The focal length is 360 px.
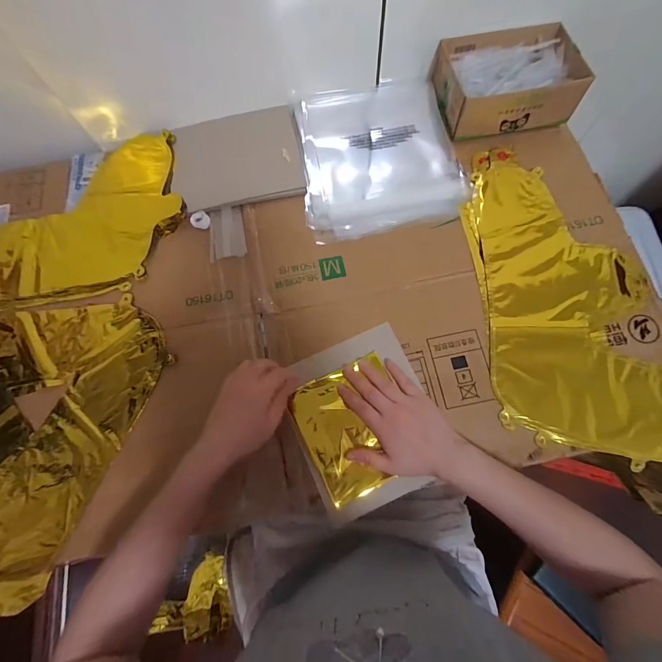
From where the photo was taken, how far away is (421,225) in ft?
1.700

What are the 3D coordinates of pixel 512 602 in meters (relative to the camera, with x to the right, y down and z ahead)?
(0.346, 0.517, 0.687)

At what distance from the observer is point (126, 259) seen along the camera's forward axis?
504 mm

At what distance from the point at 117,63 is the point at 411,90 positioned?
0.441 metres

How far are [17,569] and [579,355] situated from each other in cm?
71.1

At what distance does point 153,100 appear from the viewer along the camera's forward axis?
54.7cm

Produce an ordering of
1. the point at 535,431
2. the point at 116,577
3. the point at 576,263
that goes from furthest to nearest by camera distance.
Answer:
the point at 576,263
the point at 535,431
the point at 116,577

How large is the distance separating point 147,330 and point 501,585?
2.615 feet

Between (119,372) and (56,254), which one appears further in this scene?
(56,254)

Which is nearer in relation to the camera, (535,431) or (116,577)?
(116,577)

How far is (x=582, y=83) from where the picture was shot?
0.495 metres

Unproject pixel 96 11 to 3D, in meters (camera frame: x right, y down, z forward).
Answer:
(-0.294, -0.401, 0.452)

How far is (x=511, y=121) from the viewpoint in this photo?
1.739 feet

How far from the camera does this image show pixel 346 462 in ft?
1.393

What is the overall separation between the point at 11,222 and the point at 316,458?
568mm

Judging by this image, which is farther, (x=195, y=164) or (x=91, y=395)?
(x=195, y=164)

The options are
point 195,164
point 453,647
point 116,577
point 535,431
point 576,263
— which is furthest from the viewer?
point 195,164

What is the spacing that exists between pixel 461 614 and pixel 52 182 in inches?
30.18

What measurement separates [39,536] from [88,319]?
261mm

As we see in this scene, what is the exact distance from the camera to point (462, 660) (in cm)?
25.0

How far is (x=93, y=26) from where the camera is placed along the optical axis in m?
0.460

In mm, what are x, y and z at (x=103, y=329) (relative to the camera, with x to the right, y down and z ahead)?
(-303, -3, 480)

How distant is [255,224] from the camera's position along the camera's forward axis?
51.9 centimetres
